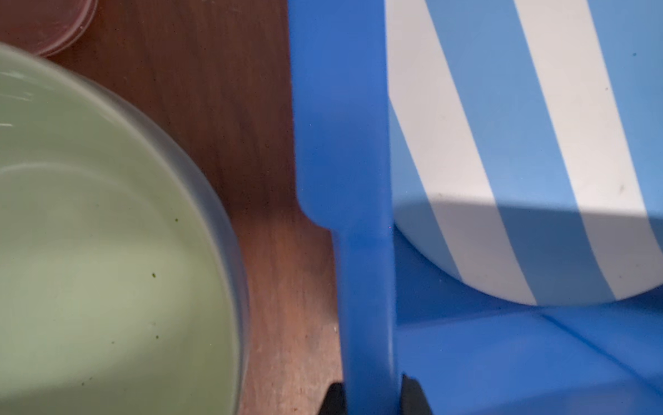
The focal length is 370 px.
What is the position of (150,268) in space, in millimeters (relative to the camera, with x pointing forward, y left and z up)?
(171, 74, -23)

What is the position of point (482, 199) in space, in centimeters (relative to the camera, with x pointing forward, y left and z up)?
(16.2, -6.9, 0.3)

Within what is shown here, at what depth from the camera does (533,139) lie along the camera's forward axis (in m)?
0.155

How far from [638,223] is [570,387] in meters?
0.087

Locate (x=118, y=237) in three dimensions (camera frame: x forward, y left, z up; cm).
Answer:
(16.8, 8.6, -1.1)

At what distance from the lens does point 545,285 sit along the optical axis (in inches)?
6.62

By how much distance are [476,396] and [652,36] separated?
0.511 feet

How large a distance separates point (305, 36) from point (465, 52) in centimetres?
9.9

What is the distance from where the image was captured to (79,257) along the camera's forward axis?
0.168m

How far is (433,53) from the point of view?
0.150 metres

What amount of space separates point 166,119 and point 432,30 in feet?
0.384

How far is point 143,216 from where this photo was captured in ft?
0.549

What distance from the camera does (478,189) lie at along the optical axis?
16.2 cm

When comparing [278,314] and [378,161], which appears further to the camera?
[278,314]

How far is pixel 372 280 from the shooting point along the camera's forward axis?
0.266ft

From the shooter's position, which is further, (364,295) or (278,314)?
(278,314)

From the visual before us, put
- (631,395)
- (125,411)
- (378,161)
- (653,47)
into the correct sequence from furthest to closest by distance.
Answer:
(125,411) > (653,47) > (631,395) > (378,161)

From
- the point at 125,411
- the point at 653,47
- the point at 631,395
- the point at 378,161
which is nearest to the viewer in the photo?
the point at 378,161

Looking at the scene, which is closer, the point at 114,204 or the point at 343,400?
the point at 343,400

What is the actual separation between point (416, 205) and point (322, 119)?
9.3 cm

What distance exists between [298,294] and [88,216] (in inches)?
3.57

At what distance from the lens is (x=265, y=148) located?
17.0 cm

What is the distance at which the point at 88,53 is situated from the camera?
160 mm
